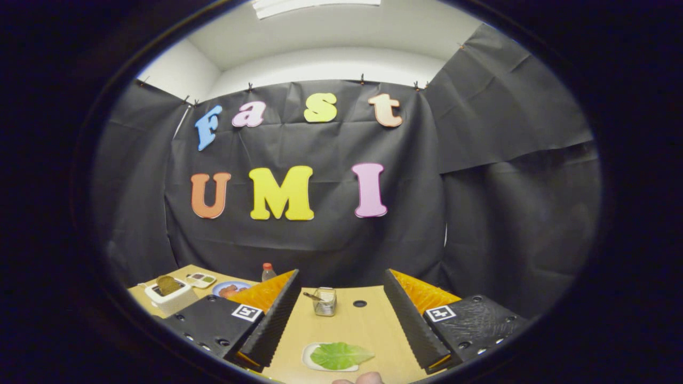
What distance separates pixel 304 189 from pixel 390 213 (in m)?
0.463

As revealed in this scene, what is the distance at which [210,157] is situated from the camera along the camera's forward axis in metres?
0.816

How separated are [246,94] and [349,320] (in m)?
1.591

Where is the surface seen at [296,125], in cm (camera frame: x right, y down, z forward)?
(-28.7, -45.7, 87.8)

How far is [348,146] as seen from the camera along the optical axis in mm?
888

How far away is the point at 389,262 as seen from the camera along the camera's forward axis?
0.861 meters

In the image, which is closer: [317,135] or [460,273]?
[460,273]

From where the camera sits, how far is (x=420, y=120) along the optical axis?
2.856 ft

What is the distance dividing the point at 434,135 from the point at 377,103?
16.03 inches

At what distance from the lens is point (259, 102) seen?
2.841ft

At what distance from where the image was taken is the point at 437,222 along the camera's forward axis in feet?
2.721

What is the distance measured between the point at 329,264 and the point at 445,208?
27.98 inches

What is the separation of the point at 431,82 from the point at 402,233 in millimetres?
1097

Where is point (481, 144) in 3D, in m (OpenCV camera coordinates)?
(0.568, -0.245, 0.527)

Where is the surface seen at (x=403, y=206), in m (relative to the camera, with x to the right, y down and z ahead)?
(0.298, 0.066, 0.875)

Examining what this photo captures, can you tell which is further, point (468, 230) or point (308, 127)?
point (308, 127)

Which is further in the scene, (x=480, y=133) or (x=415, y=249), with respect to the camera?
(x=415, y=249)

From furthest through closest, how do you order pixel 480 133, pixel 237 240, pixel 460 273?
pixel 237 240 → pixel 460 273 → pixel 480 133

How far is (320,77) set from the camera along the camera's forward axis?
2.947 feet

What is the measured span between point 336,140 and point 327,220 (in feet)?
1.609

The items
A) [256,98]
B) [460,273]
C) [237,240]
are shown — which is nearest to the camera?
[460,273]

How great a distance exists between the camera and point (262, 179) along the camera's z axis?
2.796 feet

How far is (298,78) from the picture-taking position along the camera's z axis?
0.892 m
